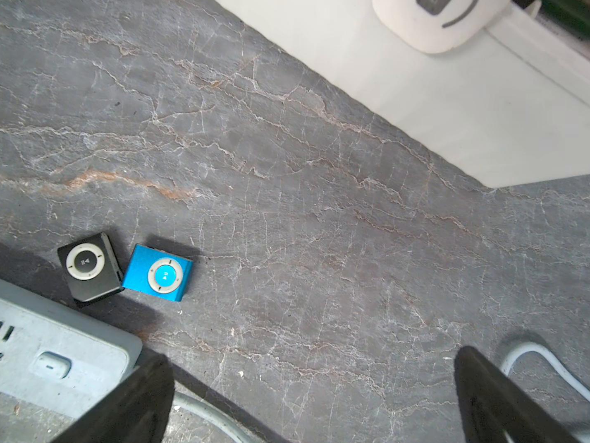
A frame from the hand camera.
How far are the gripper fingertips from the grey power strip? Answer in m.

0.188

